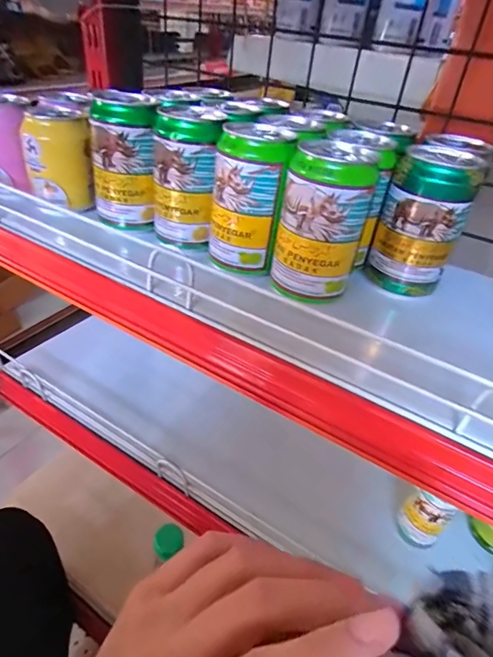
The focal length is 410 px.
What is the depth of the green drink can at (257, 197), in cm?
34.0
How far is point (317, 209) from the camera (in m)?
0.286
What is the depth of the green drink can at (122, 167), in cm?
38.2
